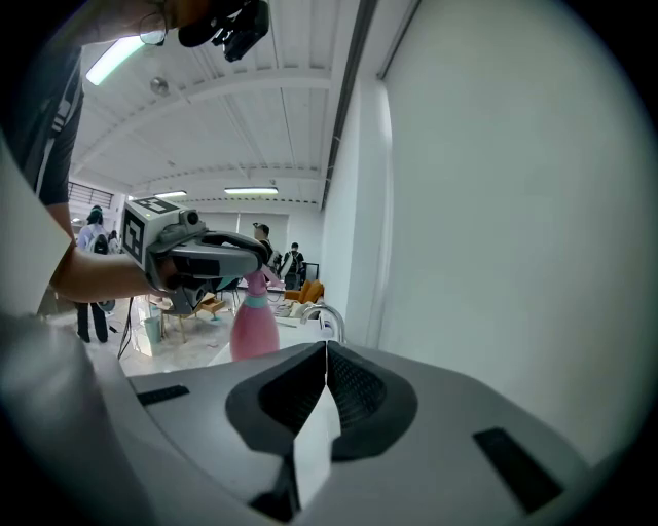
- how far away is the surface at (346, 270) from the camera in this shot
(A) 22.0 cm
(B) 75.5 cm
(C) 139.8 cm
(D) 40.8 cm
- (B) 75.5 cm
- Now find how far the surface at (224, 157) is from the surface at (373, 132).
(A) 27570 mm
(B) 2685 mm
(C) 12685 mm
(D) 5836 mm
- (B) 2685 mm
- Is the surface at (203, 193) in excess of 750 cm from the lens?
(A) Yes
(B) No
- (B) No
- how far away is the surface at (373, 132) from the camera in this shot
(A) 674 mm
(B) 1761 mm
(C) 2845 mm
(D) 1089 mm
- (A) 674 mm
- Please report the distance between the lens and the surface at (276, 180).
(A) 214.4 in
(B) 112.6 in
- (B) 112.6 in
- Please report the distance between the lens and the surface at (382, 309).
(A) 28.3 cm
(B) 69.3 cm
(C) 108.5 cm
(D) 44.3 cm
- (B) 69.3 cm
